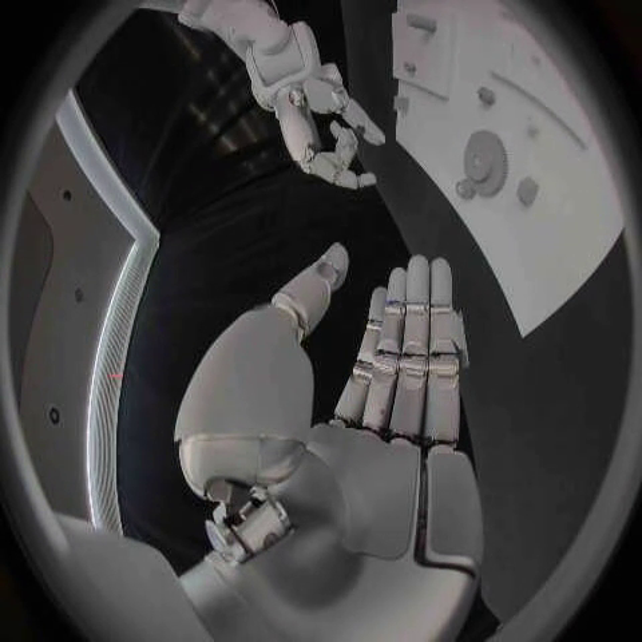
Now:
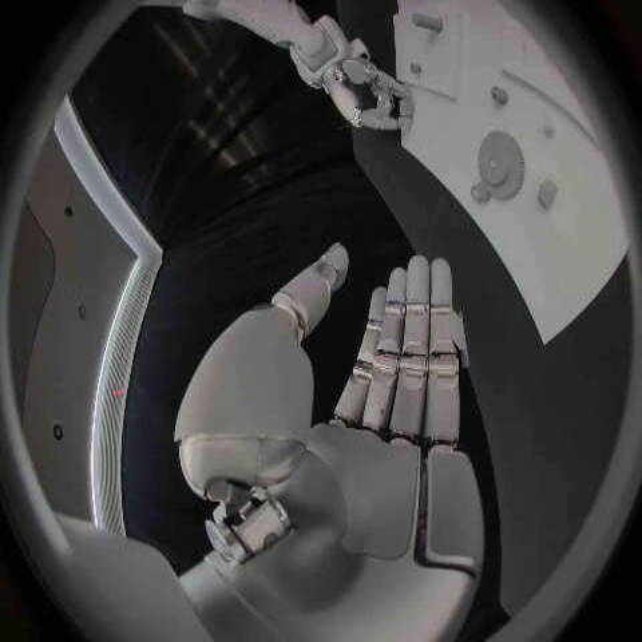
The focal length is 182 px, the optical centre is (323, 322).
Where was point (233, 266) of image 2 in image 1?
[230, 252]
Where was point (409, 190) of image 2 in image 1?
[402, 184]
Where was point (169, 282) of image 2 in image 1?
[166, 266]
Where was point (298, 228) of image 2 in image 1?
[296, 215]
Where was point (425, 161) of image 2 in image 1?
[417, 156]
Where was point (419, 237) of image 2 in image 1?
[411, 231]
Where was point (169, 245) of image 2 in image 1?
[166, 229]
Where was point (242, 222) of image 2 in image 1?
[240, 208]
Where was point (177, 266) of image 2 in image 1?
[174, 250]
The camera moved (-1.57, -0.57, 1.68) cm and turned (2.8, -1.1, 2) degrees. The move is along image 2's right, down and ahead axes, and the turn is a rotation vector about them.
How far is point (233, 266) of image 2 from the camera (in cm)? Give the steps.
Match in image 1: (230, 252)
Lens distortion: too large to triangulate
Depth by eye ≈ 106.3 cm
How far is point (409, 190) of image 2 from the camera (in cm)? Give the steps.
Match in image 1: (402, 184)
Lens distortion: too large to triangulate
Depth by eye ≈ 35.0 cm
